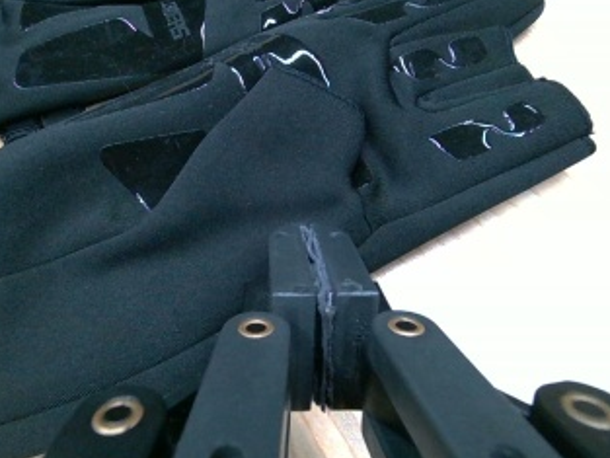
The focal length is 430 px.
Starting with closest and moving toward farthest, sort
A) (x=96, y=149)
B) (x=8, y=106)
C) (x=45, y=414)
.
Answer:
(x=45, y=414) → (x=96, y=149) → (x=8, y=106)

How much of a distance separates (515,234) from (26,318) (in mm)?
136

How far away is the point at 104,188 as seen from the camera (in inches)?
4.61

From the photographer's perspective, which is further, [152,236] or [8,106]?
[8,106]

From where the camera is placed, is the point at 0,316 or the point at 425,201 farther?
the point at 425,201

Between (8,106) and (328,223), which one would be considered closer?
(328,223)

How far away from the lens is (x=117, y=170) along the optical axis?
0.388ft

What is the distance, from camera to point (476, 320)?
11.5cm

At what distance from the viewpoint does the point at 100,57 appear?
0.145 metres

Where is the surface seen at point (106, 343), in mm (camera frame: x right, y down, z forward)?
(-49, 29, 101)

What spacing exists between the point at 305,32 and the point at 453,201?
0.228 feet

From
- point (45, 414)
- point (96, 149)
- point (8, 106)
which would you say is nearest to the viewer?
point (45, 414)

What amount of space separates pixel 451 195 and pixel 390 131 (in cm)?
2.6

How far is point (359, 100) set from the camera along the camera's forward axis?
13.5 cm

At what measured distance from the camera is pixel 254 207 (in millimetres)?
119

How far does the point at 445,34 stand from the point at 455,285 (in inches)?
3.36

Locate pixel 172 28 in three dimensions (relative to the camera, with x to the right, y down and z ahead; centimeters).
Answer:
(-4.9, -7.4, 15.2)

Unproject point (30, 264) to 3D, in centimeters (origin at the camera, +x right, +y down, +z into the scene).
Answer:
(-7.3, 0.9, 10.7)

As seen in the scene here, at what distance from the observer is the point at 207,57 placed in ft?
0.469

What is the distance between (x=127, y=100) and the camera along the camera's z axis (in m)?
0.133

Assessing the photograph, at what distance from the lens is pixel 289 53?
0.431ft

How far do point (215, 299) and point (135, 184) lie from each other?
1.63 inches

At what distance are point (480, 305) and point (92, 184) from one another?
112 mm
